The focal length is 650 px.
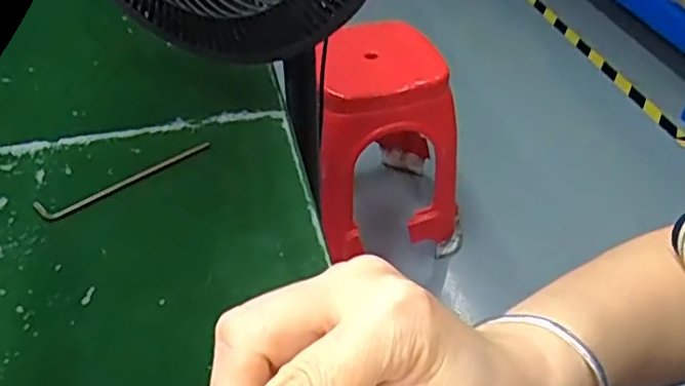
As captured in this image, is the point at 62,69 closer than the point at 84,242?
No

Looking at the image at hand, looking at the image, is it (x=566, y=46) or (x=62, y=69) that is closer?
(x=62, y=69)

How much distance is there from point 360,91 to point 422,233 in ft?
1.113

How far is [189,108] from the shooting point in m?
0.618

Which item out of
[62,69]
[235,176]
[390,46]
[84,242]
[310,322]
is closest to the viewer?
[310,322]

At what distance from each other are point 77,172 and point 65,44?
9.79 inches

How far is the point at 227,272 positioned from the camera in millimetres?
457

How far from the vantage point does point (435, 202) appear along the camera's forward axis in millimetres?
1374

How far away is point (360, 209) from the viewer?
1.511 meters

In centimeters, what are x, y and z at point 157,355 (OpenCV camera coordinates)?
(-11.6, 10.2, 40.7)

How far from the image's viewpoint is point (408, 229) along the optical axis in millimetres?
1415

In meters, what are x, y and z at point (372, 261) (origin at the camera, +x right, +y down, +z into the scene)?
(0.009, 0.021, 0.201)

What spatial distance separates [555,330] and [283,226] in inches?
10.74

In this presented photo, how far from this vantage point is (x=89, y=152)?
56.4cm

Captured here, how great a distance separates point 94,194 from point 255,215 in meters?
0.132

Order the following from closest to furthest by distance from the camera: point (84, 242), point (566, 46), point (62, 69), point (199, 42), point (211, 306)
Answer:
point (211, 306) → point (84, 242) → point (199, 42) → point (62, 69) → point (566, 46)

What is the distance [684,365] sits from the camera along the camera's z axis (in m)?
0.317

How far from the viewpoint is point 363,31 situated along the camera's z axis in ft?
4.261

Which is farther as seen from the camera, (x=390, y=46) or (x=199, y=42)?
(x=390, y=46)

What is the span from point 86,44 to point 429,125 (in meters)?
0.691

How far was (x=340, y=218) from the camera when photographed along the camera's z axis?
4.313 feet

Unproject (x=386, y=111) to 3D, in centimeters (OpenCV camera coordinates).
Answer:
(8.4, -15.7, 124.5)

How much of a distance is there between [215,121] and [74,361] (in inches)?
10.41
